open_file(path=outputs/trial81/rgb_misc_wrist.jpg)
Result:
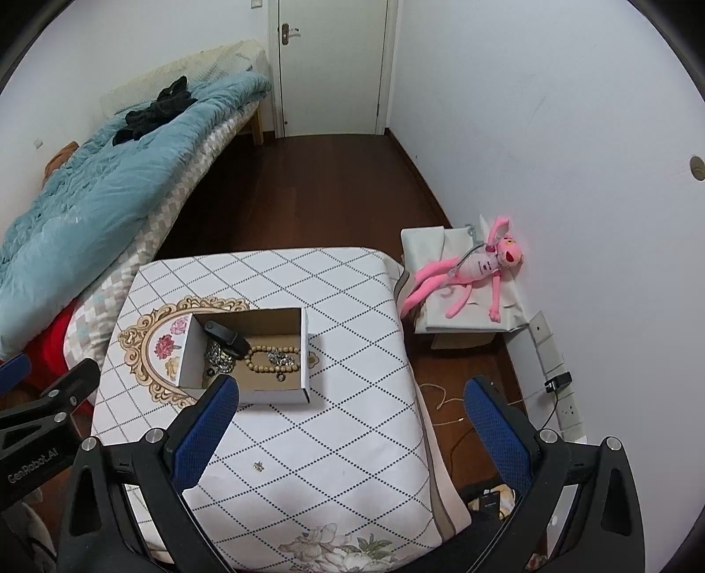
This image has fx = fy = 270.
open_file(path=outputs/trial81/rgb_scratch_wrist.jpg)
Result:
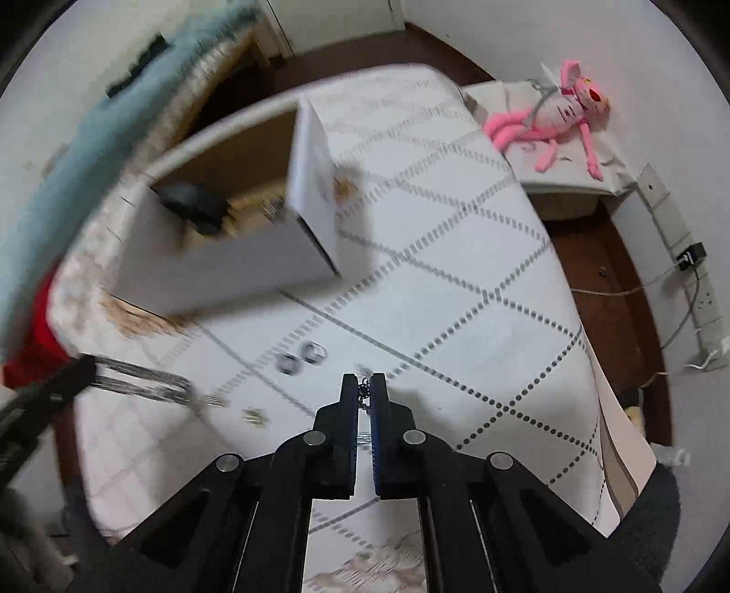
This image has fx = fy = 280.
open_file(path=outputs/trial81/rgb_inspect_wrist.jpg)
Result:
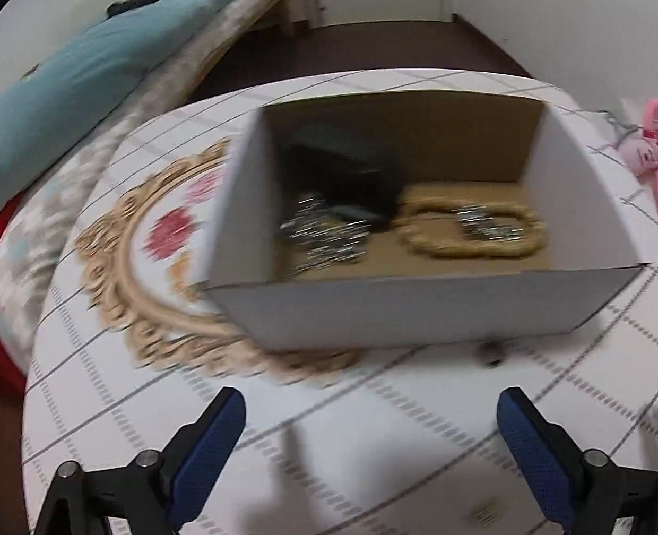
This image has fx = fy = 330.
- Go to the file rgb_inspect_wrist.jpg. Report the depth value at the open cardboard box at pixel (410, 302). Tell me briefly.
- Close to 0.113 metres.
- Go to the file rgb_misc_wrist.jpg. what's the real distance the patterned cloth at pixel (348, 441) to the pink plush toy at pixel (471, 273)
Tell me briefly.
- About 0.652 metres, straight-line.
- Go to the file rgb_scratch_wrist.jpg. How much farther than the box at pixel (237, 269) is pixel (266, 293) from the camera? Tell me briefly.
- 0.038 metres more distance.
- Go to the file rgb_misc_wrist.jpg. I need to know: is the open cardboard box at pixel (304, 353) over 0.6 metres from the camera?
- no
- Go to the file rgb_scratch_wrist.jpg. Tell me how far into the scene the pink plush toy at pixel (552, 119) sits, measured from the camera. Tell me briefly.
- 0.422 metres or so.
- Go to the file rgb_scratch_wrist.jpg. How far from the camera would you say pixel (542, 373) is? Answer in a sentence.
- It's 0.138 metres away.
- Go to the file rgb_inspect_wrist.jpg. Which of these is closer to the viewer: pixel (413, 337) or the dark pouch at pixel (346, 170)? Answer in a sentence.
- Pixel (413, 337) is in front.
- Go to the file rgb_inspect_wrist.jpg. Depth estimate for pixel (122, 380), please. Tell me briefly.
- 0.168 metres, roughly.
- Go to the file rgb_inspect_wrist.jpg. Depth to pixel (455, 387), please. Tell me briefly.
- About 0.139 metres.
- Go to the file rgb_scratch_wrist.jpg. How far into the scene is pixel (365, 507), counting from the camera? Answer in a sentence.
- The depth is 0.139 metres.
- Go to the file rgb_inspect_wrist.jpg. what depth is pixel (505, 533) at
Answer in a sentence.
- I'd say 0.094 metres.
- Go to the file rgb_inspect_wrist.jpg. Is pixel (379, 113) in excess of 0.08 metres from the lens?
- yes
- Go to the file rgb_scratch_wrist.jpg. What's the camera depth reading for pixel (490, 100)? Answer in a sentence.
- Its depth is about 0.530 metres.
